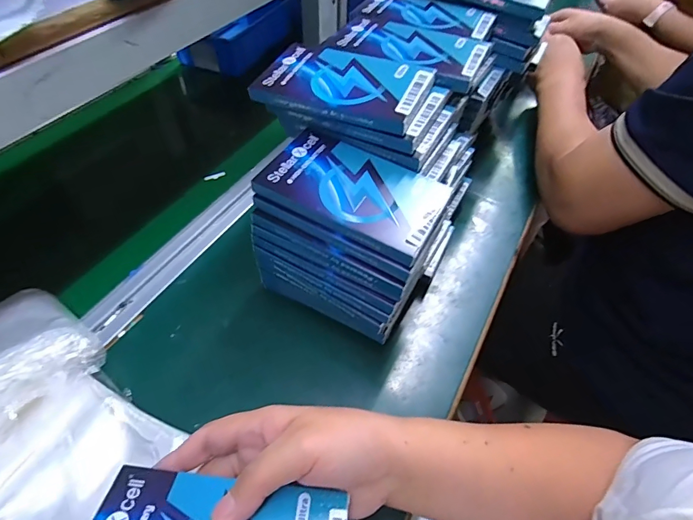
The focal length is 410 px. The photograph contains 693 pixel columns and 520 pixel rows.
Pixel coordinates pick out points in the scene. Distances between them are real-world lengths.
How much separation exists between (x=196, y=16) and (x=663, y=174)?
444 millimetres

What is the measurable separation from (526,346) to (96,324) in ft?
1.814

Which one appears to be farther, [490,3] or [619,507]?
[490,3]

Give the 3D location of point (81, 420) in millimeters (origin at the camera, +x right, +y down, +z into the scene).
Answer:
(-193, 117, 295)

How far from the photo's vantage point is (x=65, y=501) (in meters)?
0.271

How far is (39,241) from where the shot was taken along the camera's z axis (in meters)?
0.677

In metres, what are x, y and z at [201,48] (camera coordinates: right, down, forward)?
(-0.230, -0.336, 0.644)

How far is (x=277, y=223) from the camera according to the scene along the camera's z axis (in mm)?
315

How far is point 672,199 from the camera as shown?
361 millimetres

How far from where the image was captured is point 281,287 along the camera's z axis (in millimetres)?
386

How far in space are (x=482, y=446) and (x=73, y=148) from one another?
0.761 metres

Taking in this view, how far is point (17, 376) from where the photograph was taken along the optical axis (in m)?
0.304

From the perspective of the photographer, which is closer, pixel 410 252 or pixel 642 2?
pixel 410 252

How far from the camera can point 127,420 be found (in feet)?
1.006

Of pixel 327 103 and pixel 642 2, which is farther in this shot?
pixel 642 2

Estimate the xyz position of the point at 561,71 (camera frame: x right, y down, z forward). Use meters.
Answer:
(0.291, -0.255, 0.550)

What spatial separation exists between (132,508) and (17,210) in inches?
24.36

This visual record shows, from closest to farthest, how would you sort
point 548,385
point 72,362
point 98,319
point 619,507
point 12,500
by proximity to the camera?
point 619,507, point 12,500, point 72,362, point 98,319, point 548,385

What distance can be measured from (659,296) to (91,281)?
2.004 ft

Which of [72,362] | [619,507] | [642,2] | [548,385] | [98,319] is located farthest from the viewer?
[642,2]

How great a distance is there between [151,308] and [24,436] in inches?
5.43

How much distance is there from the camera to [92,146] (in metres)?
0.710

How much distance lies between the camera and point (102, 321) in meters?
0.390
